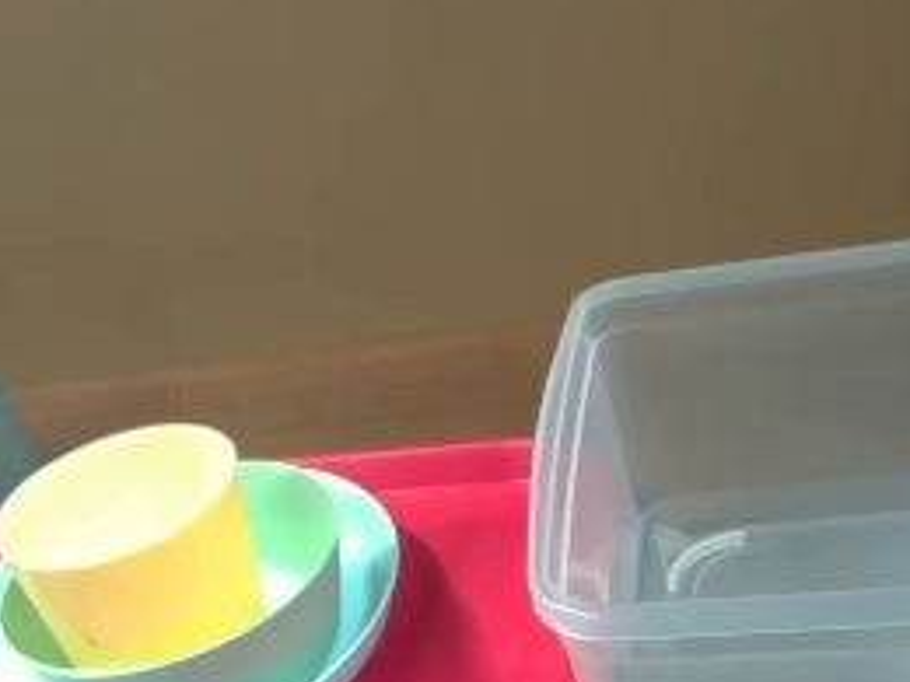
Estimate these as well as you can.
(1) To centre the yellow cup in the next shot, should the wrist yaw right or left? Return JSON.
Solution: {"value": "left"}
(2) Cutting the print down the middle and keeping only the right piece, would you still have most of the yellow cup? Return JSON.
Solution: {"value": "no"}
